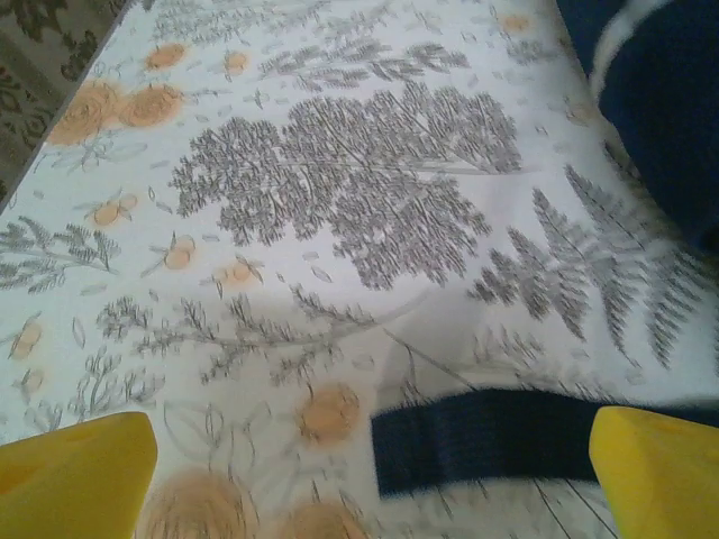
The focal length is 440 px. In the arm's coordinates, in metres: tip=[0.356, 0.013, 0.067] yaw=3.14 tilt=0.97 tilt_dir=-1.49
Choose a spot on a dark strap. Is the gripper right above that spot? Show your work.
Dark strap: pixel (483, 444)
Where the gripper would land: (390, 457)
Offset right in the image ≈ 0.028 m
Offset up in the image ≈ 0.002 m
Image right, in the arm's axes = (cos(yaw), sin(yaw)) = (cos(3.14), sin(3.14)) = (-1.000, 0.002)
Image up, in the arm's axes = (-sin(yaw), cos(yaw)) = (-0.002, -1.000)
Move = offset right × image right + offset up × image up = 0.028 × (-1.000, 0.002) + 0.002 × (-0.002, -1.000) = (-0.028, -0.002) m
Target = tip + move = (0.356, 0.013) + (-0.028, -0.002) = (0.328, 0.011) m
Length of the move = √((-0.028)² + (-0.002)²) = 0.028 m
Lined up (within 0.02 m)? 0.028 ≥ 0.02, so no
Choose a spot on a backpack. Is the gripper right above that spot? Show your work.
Backpack: pixel (663, 101)
Where the gripper would land: (390, 457)
Offset right in the image ≈ 0.095 m
Offset up in the image ≈ 0.098 m
Image right, in the arm's axes = (cos(yaw), sin(yaw)) = (cos(3.14), sin(3.14)) = (-1.000, 0.002)
Image up, in the arm's axes = (-sin(yaw), cos(yaw)) = (-0.002, -1.000)
Move = offset right × image right + offset up × image up = 0.095 × (-1.000, 0.002) + 0.098 × (-0.002, -1.000) = (-0.095, -0.098) m
Target = tip + move = (0.356, 0.013) + (-0.095, -0.098) = (0.261, -0.085) m
Length of the move = √((-0.095)² + (-0.098)²) = 0.136 m
Lined up (within 0.02 m)? 0.136 ≥ 0.02, so no
